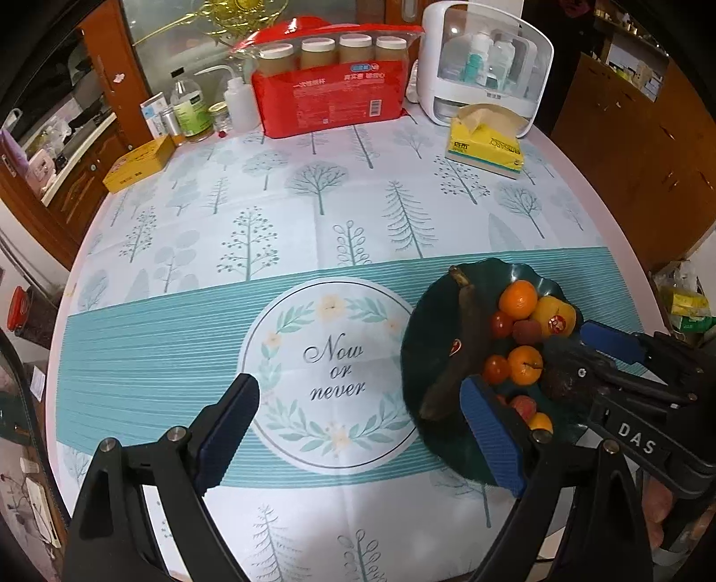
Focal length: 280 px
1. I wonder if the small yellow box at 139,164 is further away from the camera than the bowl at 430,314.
Yes
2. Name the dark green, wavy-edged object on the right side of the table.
A plate of fruit
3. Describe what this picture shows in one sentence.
Robotic grippers with blue pads reach over a table with a tree-patterned cloth, which holds a dark green plate of fruit, a red package of cups, bottles, yellow packs and a white container with a clear front.
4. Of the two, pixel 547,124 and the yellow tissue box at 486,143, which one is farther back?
Pixel 547,124
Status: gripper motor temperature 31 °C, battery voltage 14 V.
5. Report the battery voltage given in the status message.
The battery voltage is 14 V.
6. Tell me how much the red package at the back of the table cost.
I can't tell its price from the photo.
